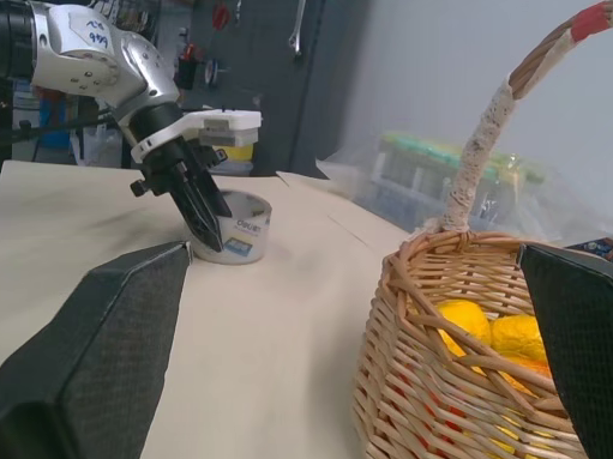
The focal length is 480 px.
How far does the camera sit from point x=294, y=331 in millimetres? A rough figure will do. 362 mm.
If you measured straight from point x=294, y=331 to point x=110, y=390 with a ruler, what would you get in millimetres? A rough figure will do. 303 mm.
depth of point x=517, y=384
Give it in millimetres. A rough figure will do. 182 mm.
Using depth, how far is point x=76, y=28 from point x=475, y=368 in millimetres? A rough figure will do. 347 mm.
